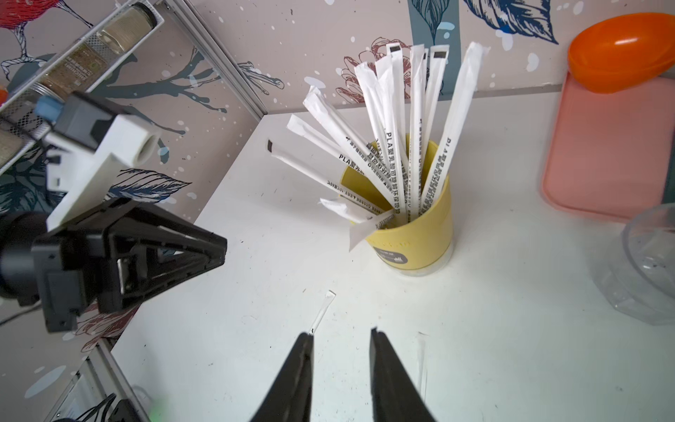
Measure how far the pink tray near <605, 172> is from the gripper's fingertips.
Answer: About 40.8 cm from the pink tray near <605, 172>.
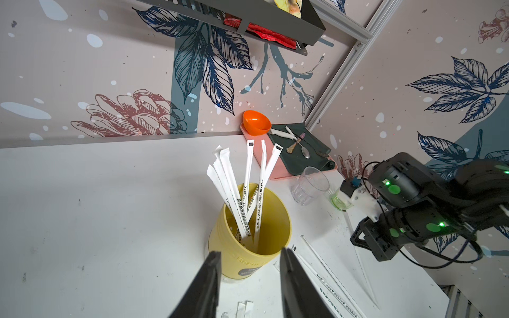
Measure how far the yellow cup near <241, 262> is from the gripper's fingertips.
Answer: About 19.9 cm from the yellow cup near <241, 262>.
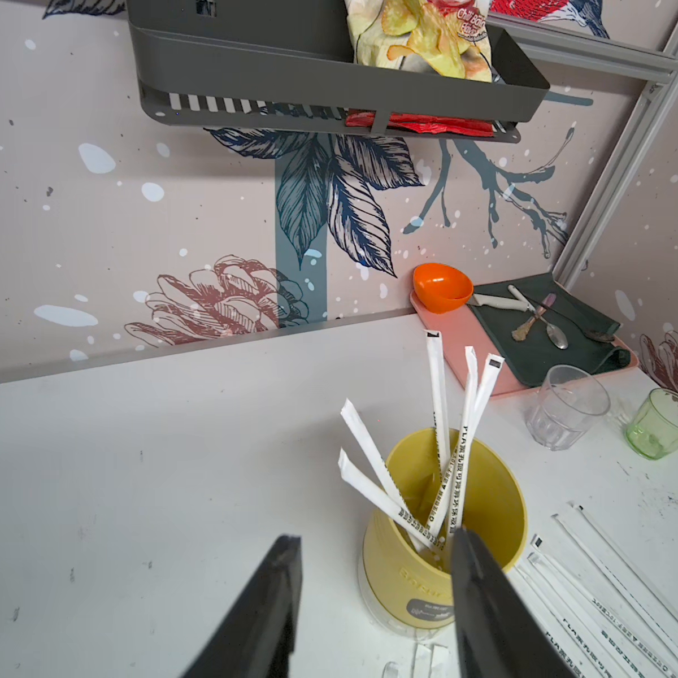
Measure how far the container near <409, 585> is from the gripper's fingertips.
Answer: About 22.2 cm from the container near <409, 585>.
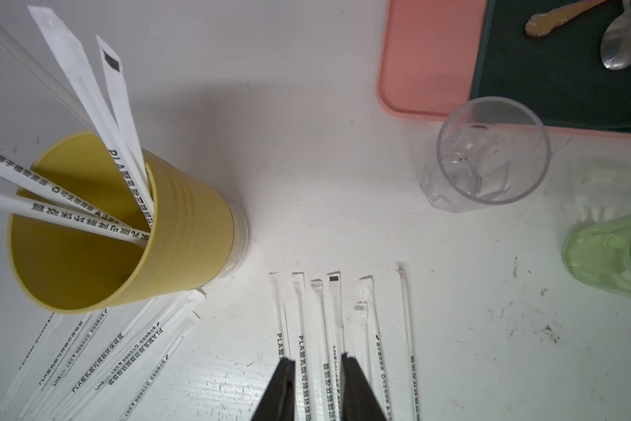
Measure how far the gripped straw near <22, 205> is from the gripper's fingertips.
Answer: About 22.4 cm from the gripped straw near <22, 205>.
